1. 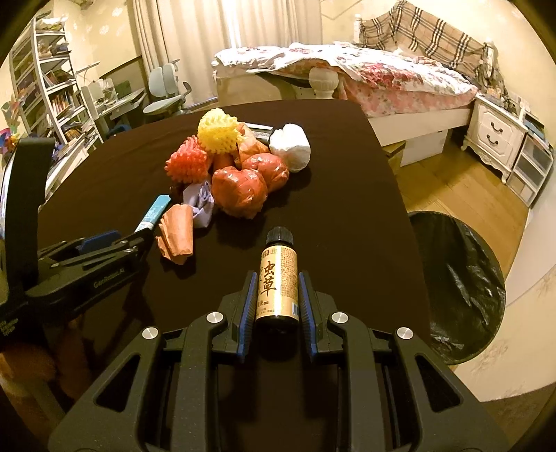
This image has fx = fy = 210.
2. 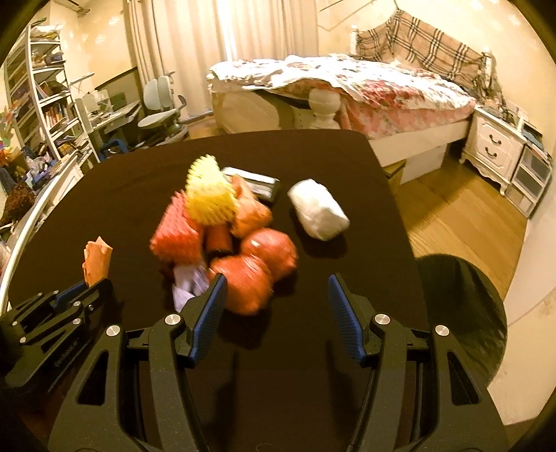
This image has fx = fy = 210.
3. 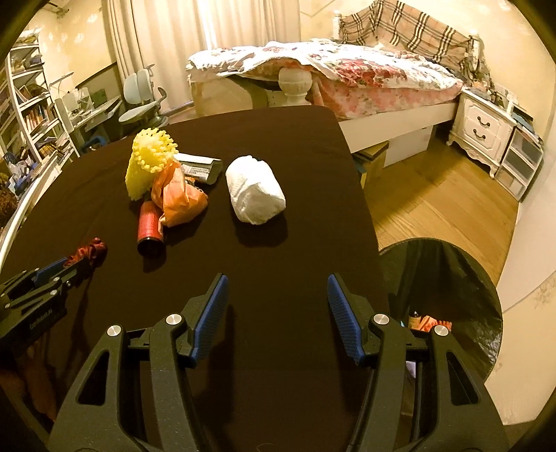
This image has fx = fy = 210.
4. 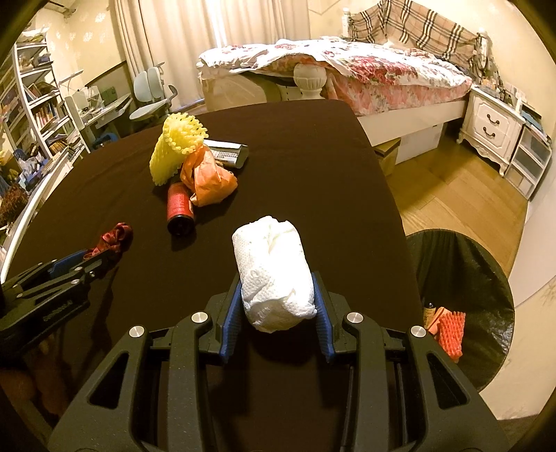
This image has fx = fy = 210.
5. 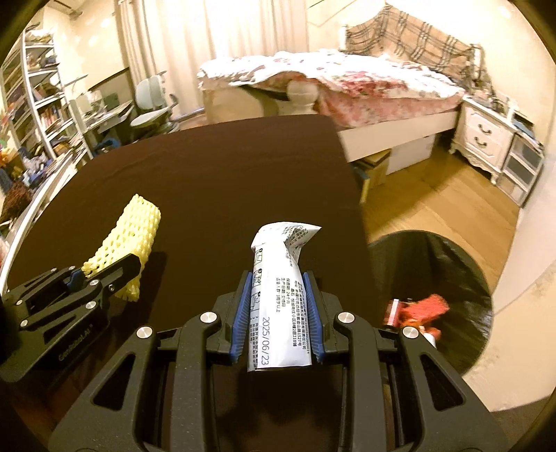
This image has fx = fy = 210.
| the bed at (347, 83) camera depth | 22.9 inches |
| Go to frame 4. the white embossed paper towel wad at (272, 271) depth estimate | 3.7 inches |
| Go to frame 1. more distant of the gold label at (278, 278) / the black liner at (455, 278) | the black liner |
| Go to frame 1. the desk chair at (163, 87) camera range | 67.4 inches |
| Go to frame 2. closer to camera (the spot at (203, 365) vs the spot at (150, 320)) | the spot at (203, 365) |
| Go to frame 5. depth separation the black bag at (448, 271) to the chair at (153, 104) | 59.0 inches |
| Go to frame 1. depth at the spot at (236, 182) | 6.1 inches |
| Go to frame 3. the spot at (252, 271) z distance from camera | 5.6 inches |
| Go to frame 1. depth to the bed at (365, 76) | 22.1 inches |
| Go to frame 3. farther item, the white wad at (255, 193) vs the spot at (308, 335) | the white wad at (255, 193) |
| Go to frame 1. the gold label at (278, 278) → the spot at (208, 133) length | 6.1 inches |
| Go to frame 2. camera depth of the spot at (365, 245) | 7.2 inches |
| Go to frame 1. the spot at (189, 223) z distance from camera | 6.3 inches |
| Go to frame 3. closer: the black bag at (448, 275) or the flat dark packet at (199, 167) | the flat dark packet |
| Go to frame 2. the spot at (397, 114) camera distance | 26.8 inches |
